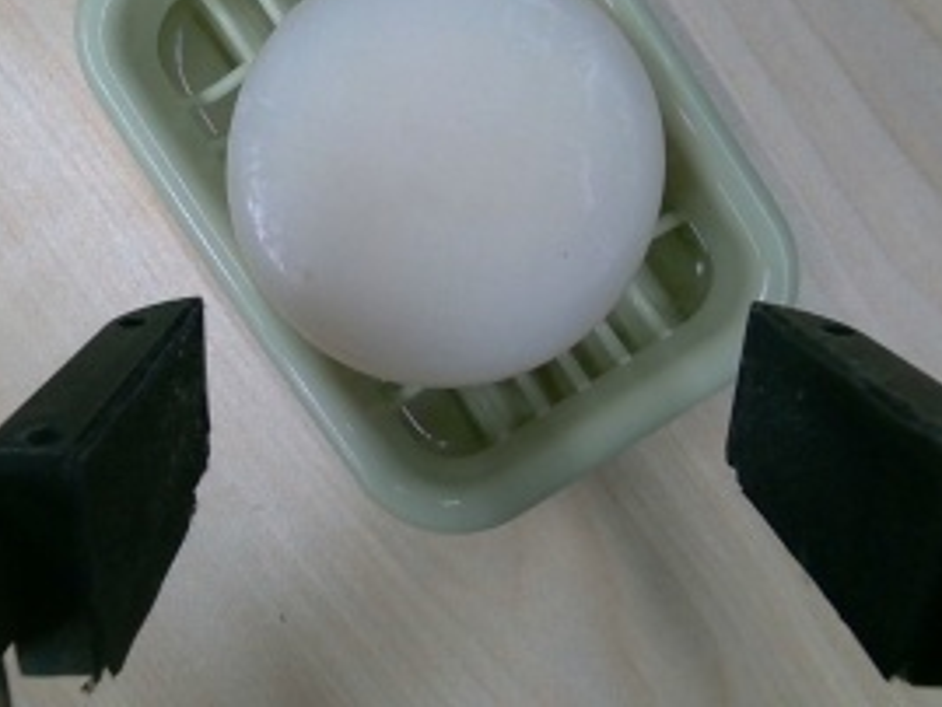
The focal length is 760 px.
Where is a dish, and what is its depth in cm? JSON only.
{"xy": [744, 278], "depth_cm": 12.9}
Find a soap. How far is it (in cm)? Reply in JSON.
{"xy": [449, 173], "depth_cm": 10.7}
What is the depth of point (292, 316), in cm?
11.8
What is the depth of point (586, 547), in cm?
16.5
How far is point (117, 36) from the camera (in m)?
0.130
